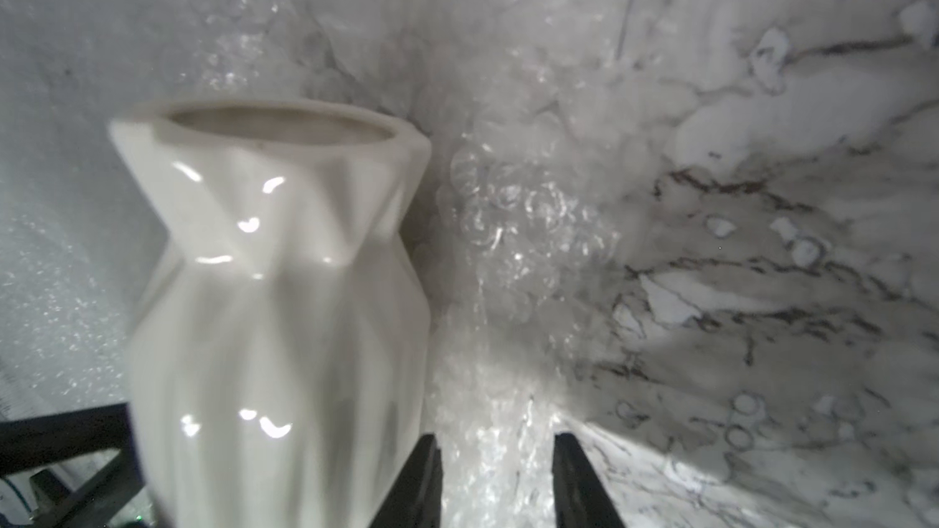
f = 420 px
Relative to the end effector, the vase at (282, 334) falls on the left.
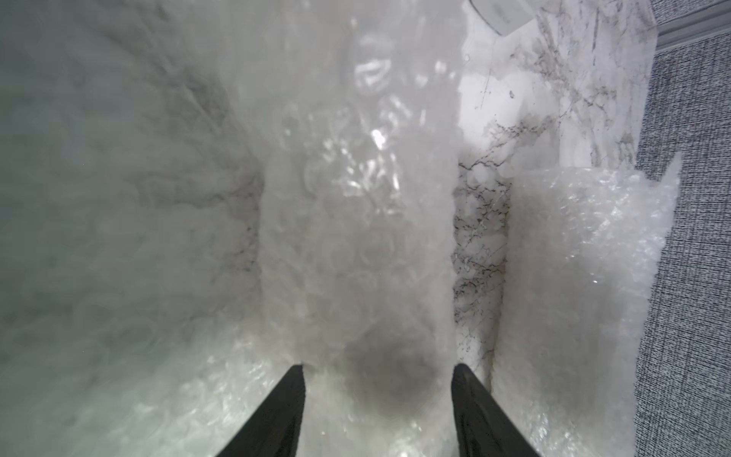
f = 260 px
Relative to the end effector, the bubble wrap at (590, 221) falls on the right.
